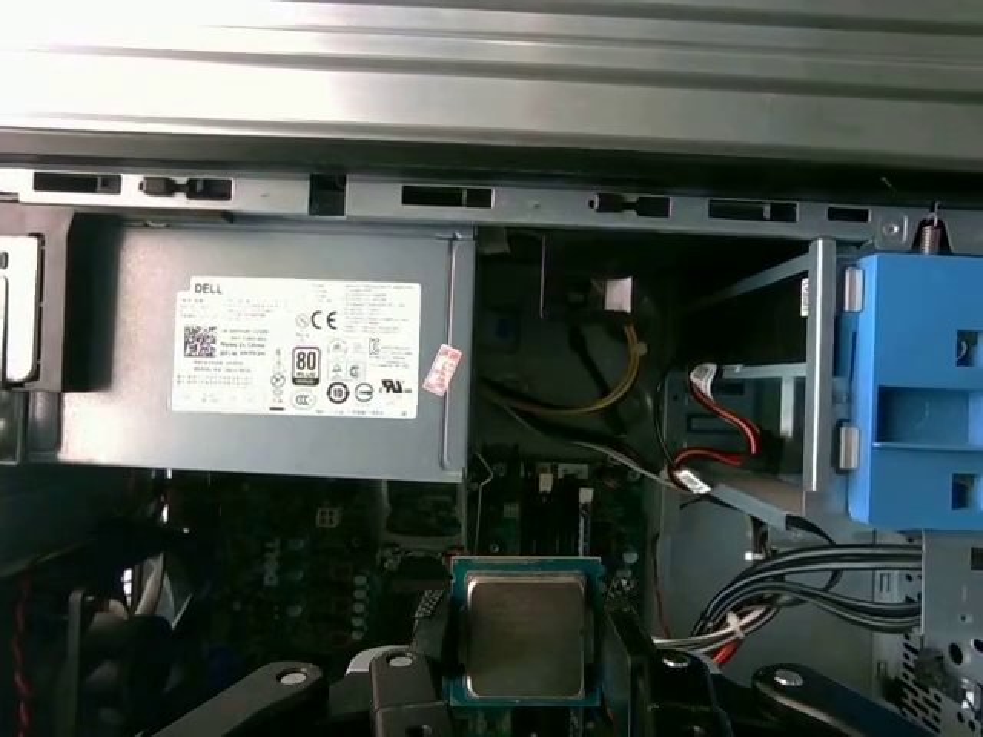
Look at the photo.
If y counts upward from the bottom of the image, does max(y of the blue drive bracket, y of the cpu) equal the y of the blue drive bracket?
Yes

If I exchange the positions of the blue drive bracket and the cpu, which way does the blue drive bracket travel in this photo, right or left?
Left

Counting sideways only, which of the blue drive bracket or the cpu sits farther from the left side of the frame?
The blue drive bracket

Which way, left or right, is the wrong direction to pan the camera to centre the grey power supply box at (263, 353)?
Right

